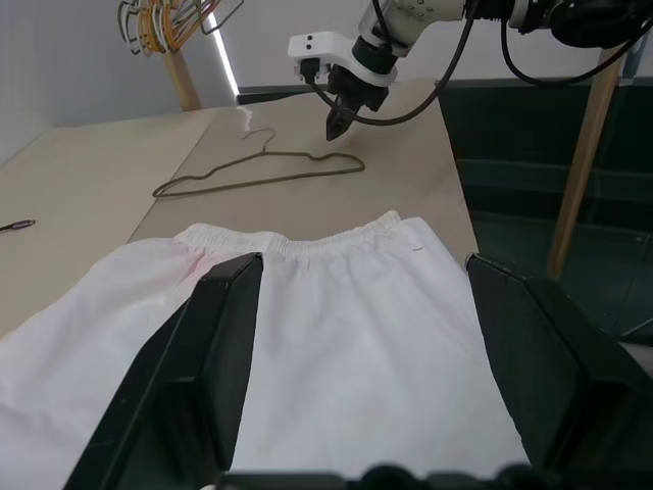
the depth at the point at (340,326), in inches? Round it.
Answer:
12
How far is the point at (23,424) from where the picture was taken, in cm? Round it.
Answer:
30
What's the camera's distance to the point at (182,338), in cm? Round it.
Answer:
7
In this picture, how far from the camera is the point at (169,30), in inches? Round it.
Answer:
25
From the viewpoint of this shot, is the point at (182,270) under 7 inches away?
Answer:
Nope.
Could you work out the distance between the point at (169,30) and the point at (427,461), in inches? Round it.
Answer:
27
